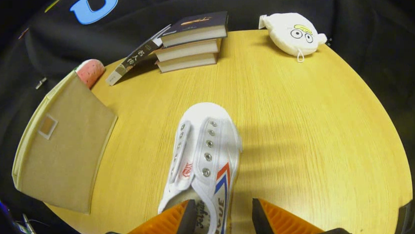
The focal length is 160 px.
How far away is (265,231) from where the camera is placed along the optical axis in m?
0.076

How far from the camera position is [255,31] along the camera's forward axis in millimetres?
558

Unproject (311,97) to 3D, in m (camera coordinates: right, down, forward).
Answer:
(0.190, -0.047, 0.261)

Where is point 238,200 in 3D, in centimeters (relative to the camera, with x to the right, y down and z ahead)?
(3.8, 12.0, 18.0)

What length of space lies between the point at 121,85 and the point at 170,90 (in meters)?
0.240

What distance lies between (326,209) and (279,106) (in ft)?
0.656

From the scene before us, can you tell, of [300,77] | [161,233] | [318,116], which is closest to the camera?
[161,233]

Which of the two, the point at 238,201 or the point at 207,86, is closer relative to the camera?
the point at 238,201

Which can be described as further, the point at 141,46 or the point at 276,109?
the point at 141,46

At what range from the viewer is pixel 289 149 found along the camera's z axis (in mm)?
208

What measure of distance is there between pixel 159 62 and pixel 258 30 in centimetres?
43.2

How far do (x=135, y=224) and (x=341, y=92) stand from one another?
1.555ft

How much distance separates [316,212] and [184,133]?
201 mm

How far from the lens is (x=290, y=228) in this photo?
0.235 ft

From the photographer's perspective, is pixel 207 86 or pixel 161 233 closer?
pixel 161 233

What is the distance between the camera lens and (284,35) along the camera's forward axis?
336mm

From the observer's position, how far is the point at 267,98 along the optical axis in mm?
283

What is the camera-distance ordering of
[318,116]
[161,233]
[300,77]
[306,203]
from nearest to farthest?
[161,233], [306,203], [318,116], [300,77]

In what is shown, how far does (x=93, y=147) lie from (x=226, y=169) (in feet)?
0.944

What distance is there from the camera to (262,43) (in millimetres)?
457

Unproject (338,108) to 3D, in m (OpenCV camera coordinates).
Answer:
(0.238, -0.029, 0.230)

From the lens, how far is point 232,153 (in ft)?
0.615

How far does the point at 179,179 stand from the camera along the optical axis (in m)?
0.146
